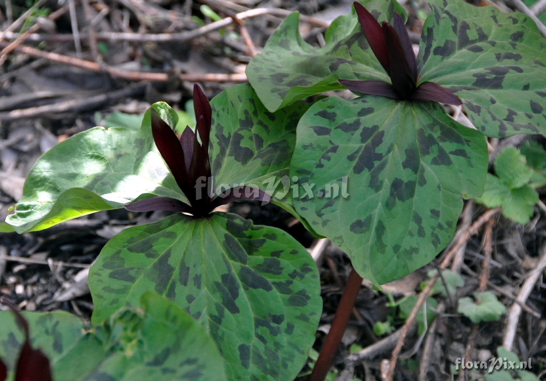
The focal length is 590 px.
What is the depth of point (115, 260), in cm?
32.7
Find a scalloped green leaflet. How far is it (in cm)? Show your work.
Location: (385, 179)
Edges: (297, 145), (460, 207)
Size in the image = sqrt((460 - 297)^2 + (207 - 145)^2) = 174 px
Physical size ≈ 9.8 cm
Depth = focal length * physical size / size in the image = 590 * 9.8 / 174 = 33.2 cm
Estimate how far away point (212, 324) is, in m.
0.316
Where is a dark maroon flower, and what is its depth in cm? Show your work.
Location: (191, 166)
Edges: (193, 85), (202, 215)
Size in the image = sqrt((202 - 193)^2 + (215 - 85)^2) = 130 px
Physical size ≈ 7.3 cm
Depth = focal length * physical size / size in the image = 590 * 7.3 / 130 = 33.1 cm
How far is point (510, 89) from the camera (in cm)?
33.5
